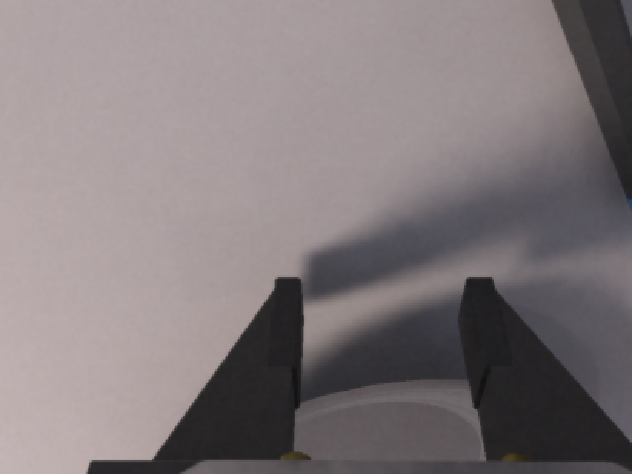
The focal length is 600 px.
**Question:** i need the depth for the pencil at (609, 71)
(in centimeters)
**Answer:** 11.1 cm.

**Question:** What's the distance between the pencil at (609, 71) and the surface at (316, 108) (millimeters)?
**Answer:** 55 mm.

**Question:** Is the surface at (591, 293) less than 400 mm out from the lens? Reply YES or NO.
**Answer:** YES.

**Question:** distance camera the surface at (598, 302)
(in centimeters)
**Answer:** 17.0 cm.

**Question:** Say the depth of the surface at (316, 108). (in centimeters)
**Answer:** 11.8 cm.

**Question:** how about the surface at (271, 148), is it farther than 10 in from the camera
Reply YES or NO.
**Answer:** NO.

